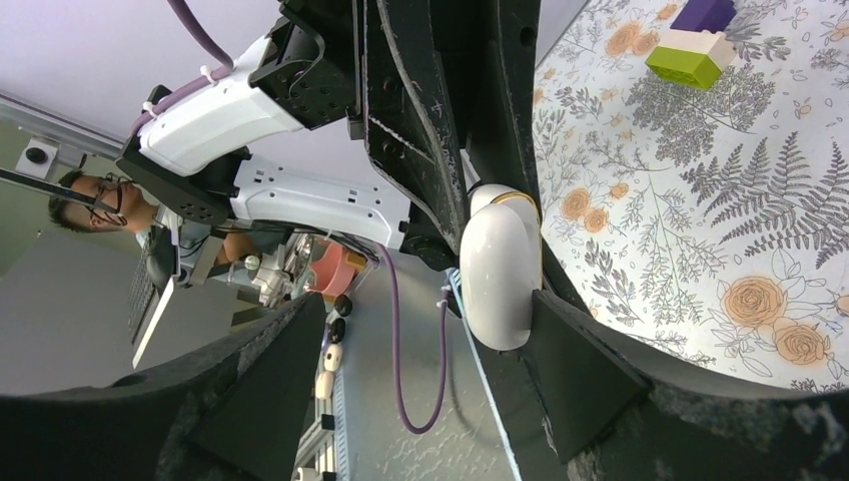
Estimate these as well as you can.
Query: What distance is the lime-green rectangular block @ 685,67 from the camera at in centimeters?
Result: It's about 40.7 centimetres away.
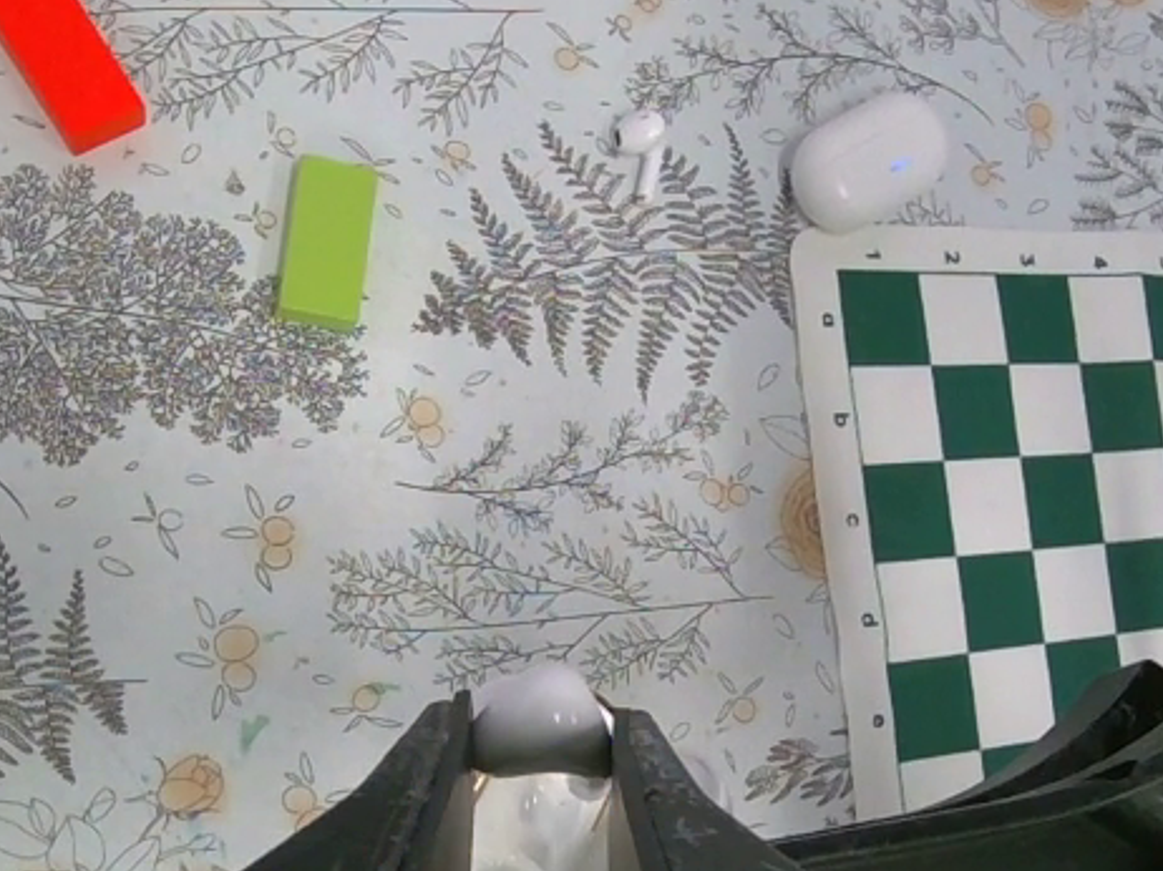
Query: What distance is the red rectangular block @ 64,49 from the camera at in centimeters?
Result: It's about 31.4 centimetres away.
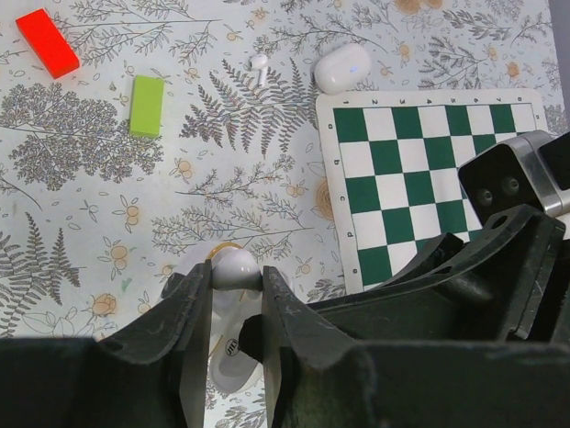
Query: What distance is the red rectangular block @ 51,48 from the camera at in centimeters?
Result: It's about 31.9 centimetres away.
